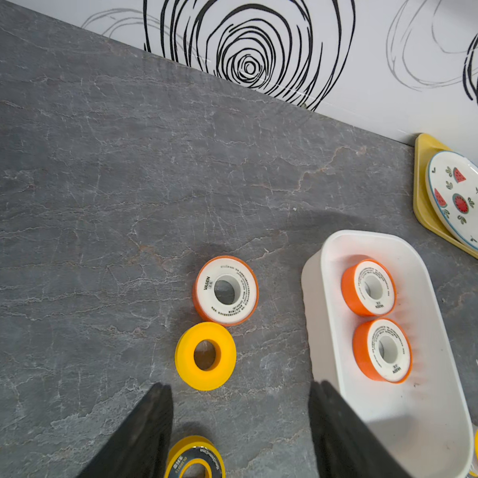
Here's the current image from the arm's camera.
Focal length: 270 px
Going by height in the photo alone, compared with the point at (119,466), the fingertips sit higher.
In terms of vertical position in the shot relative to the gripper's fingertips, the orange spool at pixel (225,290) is further up.
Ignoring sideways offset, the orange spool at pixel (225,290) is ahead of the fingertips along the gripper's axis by 191 mm.
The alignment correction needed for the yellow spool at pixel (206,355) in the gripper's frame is 35 mm left and 138 mm down.
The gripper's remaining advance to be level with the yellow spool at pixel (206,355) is 137 mm.
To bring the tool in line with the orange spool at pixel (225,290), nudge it left.
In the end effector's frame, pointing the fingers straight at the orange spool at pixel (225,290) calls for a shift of 17 mm left and 100 mm down.
